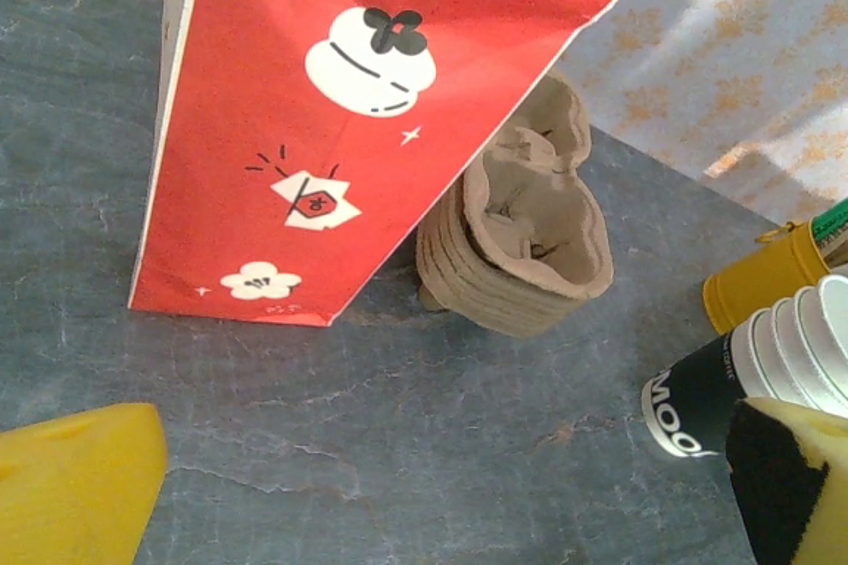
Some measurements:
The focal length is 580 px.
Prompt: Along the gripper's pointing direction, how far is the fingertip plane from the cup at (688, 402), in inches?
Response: 9.4 inches.

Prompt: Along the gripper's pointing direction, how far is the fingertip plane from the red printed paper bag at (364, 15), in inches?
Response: 4.1 inches.

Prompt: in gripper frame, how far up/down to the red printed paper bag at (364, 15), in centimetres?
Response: Up 5.2 centimetres.

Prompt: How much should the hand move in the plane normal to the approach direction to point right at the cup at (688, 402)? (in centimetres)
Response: Right 17.2 centimetres; down 21.9 centimetres.

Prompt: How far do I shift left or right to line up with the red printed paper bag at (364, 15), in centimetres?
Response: Left 2.3 centimetres.

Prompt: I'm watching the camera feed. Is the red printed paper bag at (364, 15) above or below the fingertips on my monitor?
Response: Above.

